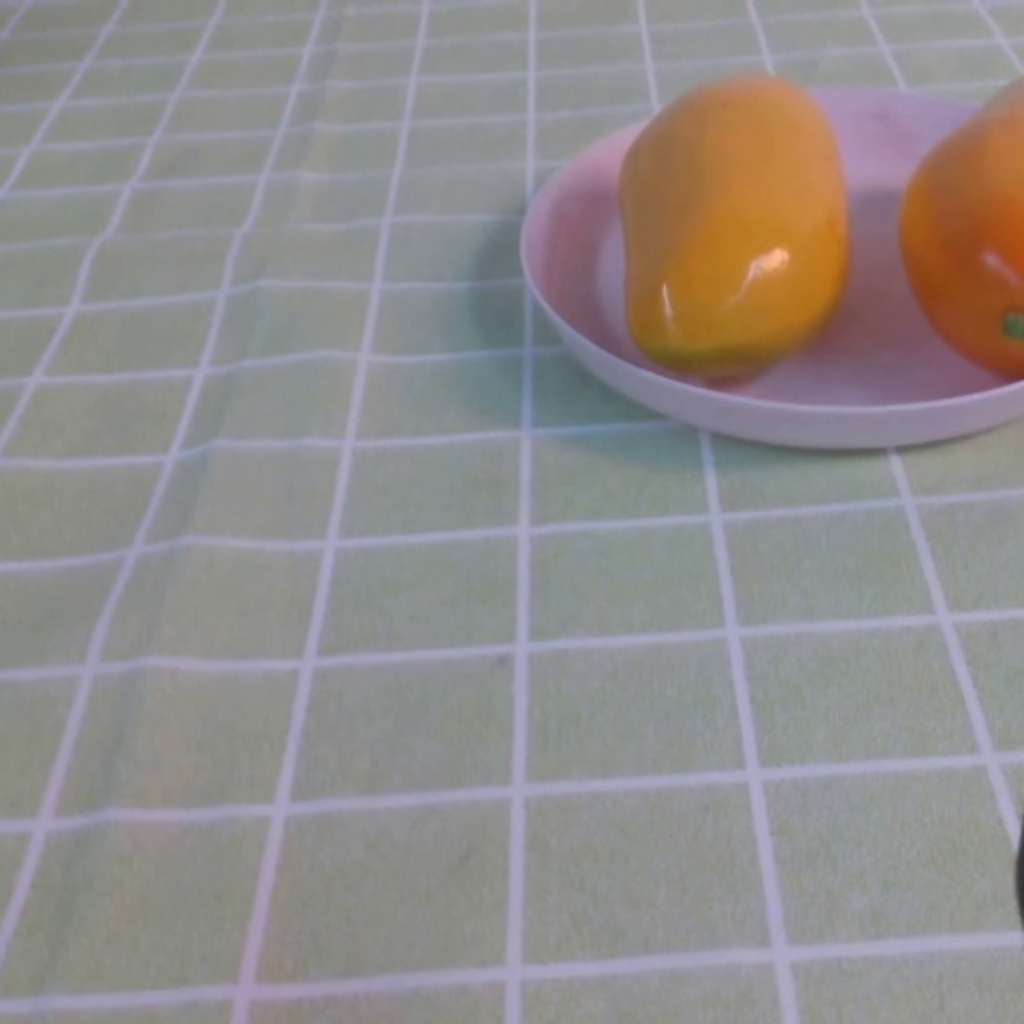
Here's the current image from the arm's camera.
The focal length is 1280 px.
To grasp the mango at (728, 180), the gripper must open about 6.0 centimeters.
